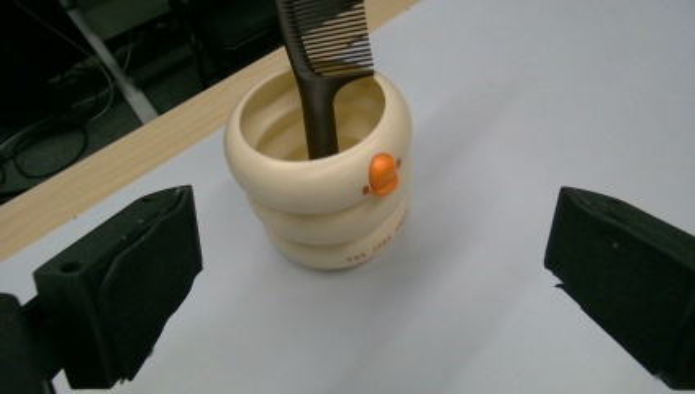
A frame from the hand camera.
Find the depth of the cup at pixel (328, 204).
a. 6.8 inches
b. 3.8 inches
a
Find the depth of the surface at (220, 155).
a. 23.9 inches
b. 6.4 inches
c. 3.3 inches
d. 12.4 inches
d
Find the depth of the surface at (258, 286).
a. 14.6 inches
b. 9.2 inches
b
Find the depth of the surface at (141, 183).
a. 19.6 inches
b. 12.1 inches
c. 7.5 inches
b
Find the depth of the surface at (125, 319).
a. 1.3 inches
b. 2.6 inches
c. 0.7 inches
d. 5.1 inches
b
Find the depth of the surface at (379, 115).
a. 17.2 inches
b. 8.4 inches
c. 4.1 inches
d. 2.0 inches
b
